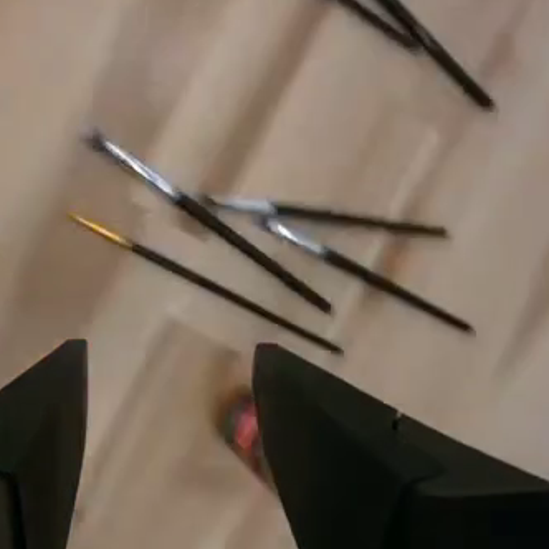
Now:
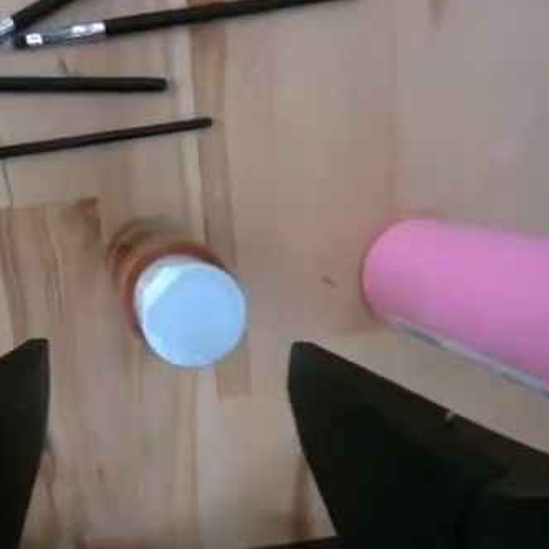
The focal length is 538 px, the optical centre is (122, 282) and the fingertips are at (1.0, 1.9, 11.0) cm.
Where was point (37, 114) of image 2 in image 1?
[241, 272]
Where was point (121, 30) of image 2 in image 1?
[327, 257]
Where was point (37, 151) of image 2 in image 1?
[224, 295]
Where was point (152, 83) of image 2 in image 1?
[323, 303]
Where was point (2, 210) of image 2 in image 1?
[173, 322]
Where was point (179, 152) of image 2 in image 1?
[309, 356]
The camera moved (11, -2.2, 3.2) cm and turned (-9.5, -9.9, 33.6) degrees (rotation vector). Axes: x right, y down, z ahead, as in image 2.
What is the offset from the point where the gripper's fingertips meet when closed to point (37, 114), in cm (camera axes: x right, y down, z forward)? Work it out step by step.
In image 1: (241, 272)
Lens distortion: small
Without the rotation = (241, 272) rotated by (9.5, 9.9, -33.6) degrees = (288, 86)
Disparity in x = 288 − 37 = 251 px
Pixels from centre = 288 − 122 = 166 px
Depth = (focal length × move right − pixels from centre × move ahead) ÷ disparity = (538 × 11 − 166 × 3.2) ÷ 251 = (5918 − 531.2) ÷ 251 = 5386.8 ÷ 251 = 21.5 cm
Right of the camera = (x − centre x) × depth ÷ focal length = (37 − 122) × 21.5 ÷ 538 = -3.4 cm
Down from the camera = (y − centre y) × depth ÷ focal length = (114 − 282) × 21.5 ÷ 538 = -6.7 cm
Offset = (right, down, depth) − fingertips = (-3.4, -6.7, 21.5) − (1.0, 1.9, 11.0) = (-4.4, -8.6, 10.5) cm
If I closed now, would that point be between the fingertips? no
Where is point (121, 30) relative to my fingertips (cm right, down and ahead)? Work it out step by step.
In image 1: (327, 257)
Lens distortion: small
Without the rotation = (327, 257) rotated by (9.5, 9.9, -33.6) degrees = (365, 12)
Disparity in x = 365 − 121 = 244 px
Pixels from centre = 365 − 122 = 243 px
Depth = (focal length × move right − pixels from centre × move ahead) ÷ disparity = (538 × 11 − 243 × 3.2) ÷ 244 = (5918 − 777.6) ÷ 244 = 5140.4 ÷ 244 = 21.1 cm
Right of the camera = (x − centre x) × depth ÷ focal length = (121 − 122) × 21.1 ÷ 538 = 0.0 cm
Down from the camera = (y − centre y) × depth ÷ focal length = (30 − 282) × 21.1 ÷ 538 = -9.9 cm
Offset = (right, down, depth) − fingertips = (0.0, -9.9, 21.1) − (1.0, 1.9, 11.0) = (-1.0, -11.8, 10.1) cm
If I closed now, would that point be between the fingertips? no
